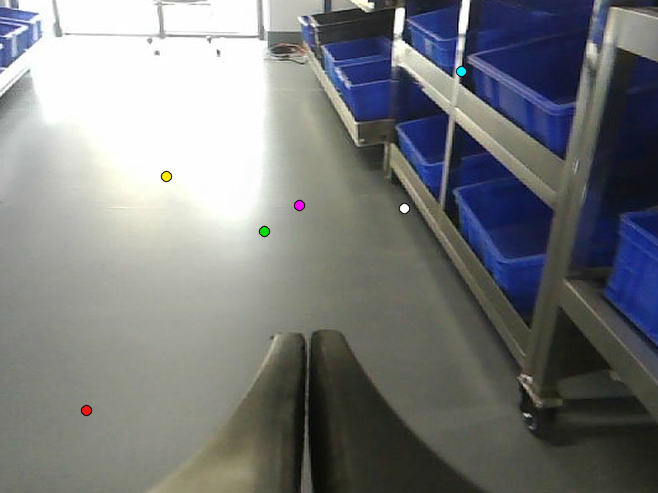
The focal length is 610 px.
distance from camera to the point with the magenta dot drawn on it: 2.36 m
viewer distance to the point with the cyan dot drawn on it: 1.75 m
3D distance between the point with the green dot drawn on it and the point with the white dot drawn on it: 0.55 m
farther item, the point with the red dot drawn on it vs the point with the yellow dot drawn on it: The point with the yellow dot drawn on it
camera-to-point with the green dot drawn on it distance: 2.18 m
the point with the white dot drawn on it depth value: 2.35 m
